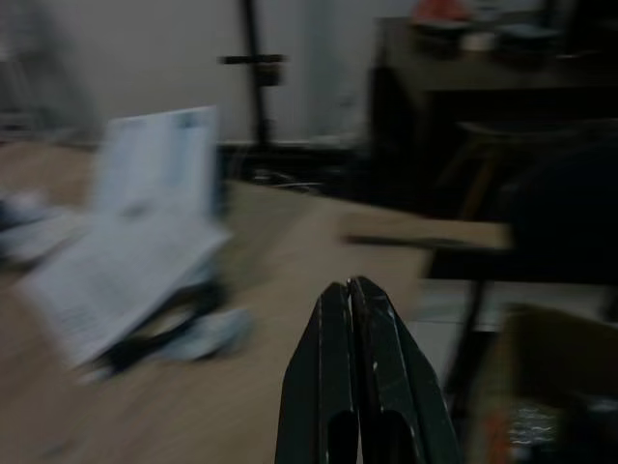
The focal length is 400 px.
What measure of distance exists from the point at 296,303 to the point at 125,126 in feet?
0.850

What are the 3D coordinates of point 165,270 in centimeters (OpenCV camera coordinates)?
(-11.6, 3.0, 30.5)

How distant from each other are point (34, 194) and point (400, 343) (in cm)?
53.0

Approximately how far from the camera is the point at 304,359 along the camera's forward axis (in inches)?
3.12

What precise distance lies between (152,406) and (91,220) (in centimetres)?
18.8

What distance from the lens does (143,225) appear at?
338 millimetres

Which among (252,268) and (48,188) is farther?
(48,188)

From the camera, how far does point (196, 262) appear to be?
12.24 inches

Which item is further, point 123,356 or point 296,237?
point 296,237

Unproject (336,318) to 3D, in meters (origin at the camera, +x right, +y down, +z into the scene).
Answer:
(0.005, 0.019, 0.087)

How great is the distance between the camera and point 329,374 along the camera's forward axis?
0.238 ft

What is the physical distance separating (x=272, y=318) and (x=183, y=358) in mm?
67

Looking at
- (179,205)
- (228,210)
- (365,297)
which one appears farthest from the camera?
(228,210)

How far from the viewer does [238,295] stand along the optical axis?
0.317 metres

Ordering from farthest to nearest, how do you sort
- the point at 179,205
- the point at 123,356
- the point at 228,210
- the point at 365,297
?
the point at 228,210 → the point at 179,205 → the point at 123,356 → the point at 365,297

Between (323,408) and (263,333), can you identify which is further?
(263,333)

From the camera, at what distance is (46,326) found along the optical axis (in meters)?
0.302

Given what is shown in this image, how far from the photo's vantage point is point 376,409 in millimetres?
66

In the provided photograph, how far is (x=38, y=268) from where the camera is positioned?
34.8 centimetres

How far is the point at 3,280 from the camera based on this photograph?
1.151ft

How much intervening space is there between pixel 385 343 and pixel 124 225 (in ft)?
1.054

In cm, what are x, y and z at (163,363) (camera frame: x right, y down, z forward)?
(-10.3, 8.9, 26.6)

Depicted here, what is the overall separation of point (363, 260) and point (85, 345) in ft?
0.738
